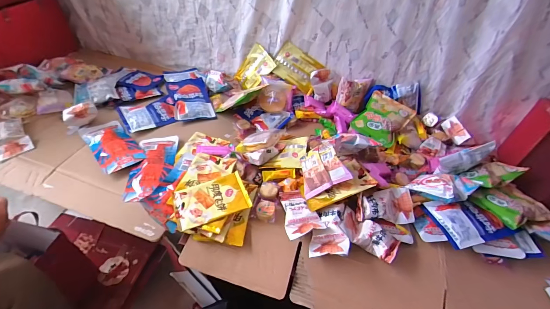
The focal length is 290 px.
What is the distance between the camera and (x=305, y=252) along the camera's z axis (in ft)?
1.88

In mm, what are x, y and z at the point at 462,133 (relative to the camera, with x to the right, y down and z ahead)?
(495, -56, 756)

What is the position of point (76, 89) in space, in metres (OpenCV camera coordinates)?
(-0.593, -0.196, 0.856)

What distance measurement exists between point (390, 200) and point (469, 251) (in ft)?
0.60

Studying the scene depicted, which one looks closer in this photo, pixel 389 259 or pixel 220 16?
pixel 389 259

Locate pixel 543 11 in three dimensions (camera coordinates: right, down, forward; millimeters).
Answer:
(593, -317, 632)

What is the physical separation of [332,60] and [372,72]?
4.83 inches

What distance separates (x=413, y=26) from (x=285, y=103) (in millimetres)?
389

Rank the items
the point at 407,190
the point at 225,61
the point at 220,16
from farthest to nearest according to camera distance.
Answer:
the point at 225,61
the point at 220,16
the point at 407,190

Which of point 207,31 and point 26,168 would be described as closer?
point 26,168

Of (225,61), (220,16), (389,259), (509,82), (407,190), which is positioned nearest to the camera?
(389,259)

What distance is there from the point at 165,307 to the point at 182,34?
883 mm

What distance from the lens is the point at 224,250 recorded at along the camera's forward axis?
22.67 inches

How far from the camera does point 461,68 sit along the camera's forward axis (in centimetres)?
76.5

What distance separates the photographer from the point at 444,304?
20.53 inches

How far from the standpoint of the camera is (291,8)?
2.580 ft

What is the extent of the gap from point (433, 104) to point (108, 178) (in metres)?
0.90

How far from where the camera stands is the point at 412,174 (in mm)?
734

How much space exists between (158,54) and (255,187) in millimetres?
686

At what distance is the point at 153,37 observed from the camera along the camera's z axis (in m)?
0.99

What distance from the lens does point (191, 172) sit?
0.66 m

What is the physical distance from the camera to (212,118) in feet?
2.77
